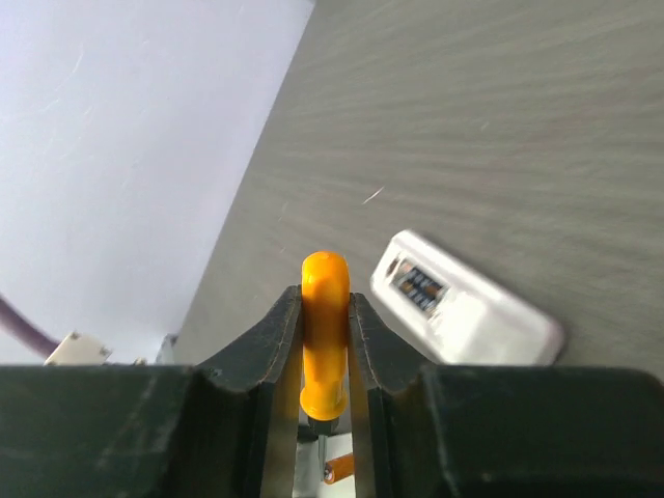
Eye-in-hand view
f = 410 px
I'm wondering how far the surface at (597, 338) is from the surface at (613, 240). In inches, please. About 1.8 inches.
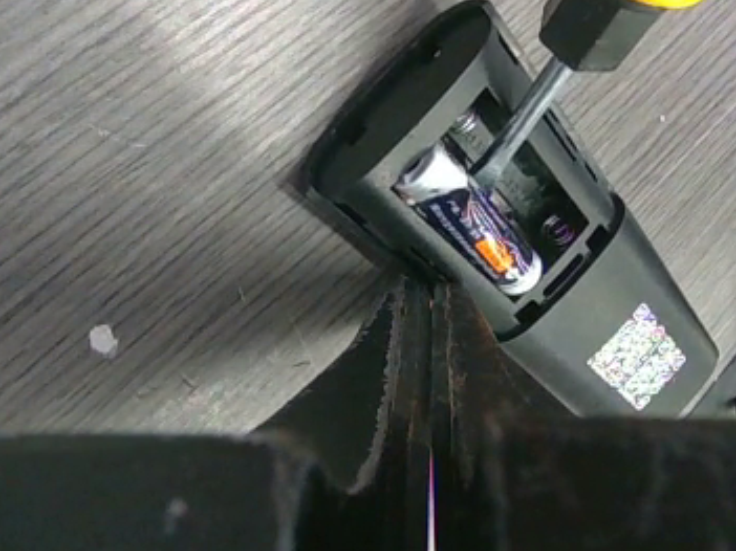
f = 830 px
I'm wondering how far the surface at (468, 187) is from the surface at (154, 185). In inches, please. About 1.9 inches.
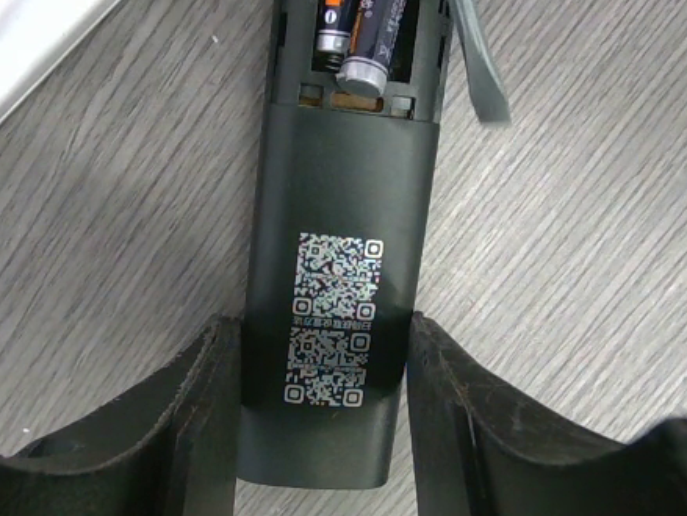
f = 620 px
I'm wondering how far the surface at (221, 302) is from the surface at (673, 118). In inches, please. About 4.8 inches.
